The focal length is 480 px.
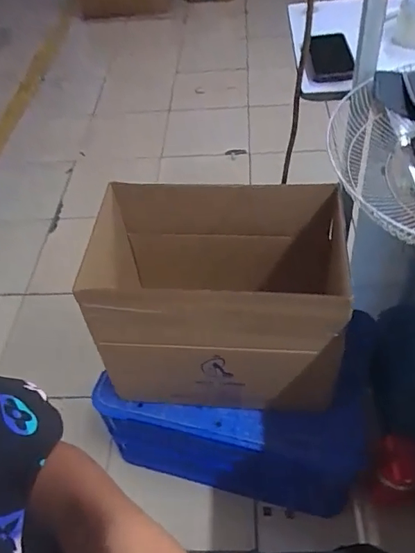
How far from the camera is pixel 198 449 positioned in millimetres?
1044

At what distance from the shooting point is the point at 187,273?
1119 mm

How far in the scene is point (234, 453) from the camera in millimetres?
1016

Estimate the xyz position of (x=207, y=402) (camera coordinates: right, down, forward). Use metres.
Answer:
(-0.001, 0.265, 1.003)

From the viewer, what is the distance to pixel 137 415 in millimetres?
1040

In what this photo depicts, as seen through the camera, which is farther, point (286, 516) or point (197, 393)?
point (286, 516)

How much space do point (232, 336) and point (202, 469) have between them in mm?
463

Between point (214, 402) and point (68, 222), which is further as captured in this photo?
point (68, 222)

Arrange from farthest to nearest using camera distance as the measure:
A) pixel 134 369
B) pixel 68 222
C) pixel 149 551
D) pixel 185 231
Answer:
pixel 68 222, pixel 185 231, pixel 134 369, pixel 149 551

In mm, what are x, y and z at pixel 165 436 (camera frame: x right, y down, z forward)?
(-91, 348, 1040)

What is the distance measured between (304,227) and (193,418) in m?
0.461

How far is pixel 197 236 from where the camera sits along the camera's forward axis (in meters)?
1.042

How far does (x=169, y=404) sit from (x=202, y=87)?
214.4cm

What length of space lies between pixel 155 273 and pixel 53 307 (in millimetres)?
763

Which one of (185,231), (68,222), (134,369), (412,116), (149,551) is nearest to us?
(149,551)

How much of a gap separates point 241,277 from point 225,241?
0.357 feet

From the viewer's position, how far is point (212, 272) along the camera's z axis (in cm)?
110.8

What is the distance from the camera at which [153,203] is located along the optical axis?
99.6 centimetres

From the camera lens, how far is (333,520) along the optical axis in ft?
3.588

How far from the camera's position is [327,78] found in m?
0.823

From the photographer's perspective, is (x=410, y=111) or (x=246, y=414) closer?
(x=410, y=111)

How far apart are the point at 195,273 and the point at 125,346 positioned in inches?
11.87

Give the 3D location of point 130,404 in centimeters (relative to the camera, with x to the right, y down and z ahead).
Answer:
(-16.8, 28.0, 104.2)
